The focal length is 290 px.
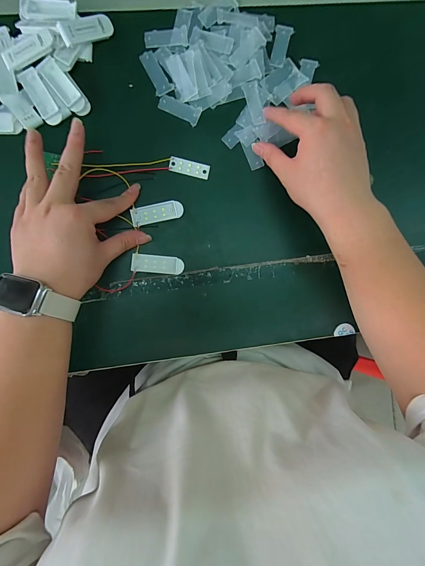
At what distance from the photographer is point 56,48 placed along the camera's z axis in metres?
0.305

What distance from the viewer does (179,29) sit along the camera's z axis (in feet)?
1.072

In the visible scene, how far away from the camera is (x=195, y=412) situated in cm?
27.6

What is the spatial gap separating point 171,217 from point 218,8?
0.244m

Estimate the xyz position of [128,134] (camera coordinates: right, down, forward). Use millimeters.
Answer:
(-96, -169, 331)

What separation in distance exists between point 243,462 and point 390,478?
0.101 m

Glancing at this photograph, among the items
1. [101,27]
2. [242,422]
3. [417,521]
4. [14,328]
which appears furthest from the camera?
[101,27]

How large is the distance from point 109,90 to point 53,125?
0.073 metres

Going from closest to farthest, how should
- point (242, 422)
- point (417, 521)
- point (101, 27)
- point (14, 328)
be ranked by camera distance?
point (417, 521) → point (14, 328) → point (242, 422) → point (101, 27)

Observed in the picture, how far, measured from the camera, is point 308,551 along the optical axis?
163 millimetres

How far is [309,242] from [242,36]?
0.805 ft

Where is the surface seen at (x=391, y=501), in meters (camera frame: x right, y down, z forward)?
(0.107, 0.131, 0.175)

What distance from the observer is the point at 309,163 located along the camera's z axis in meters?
0.278

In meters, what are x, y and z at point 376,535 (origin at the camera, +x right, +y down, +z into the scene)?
(0.091, 0.140, 0.161)

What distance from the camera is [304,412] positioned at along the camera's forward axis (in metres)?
0.286

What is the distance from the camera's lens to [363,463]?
0.201m

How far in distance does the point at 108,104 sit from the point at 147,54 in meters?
0.072

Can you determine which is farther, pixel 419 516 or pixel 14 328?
pixel 14 328

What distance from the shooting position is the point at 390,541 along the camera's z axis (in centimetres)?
15.7

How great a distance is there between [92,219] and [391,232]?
0.287 metres

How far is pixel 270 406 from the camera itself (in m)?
0.285

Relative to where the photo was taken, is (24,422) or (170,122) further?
(170,122)

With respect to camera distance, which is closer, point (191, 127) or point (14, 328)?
point (14, 328)
